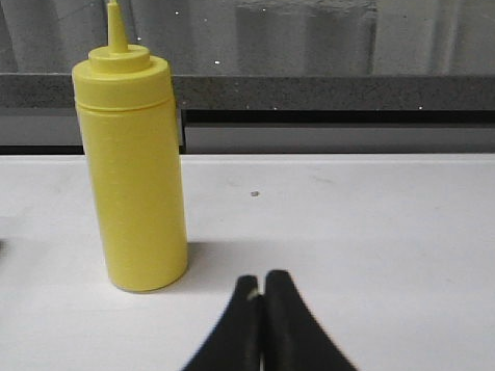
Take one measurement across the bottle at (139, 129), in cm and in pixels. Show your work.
Actual size ≈ 6.0 cm
Edges: (82, 138), (176, 124)
Size in the image = √((176 - 82)² + (138 - 124)²) = 95 px
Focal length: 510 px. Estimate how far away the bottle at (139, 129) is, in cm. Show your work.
Depth = focal length × actual size / size in the image = 510 × 6.0 / 95 = 32.2 cm
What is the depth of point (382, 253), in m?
0.425
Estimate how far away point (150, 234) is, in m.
0.357
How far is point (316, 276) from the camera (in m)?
0.398
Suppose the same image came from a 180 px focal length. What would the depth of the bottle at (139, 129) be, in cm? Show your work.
Depth = focal length × actual size / size in the image = 180 × 6.0 / 95 = 11.4 cm
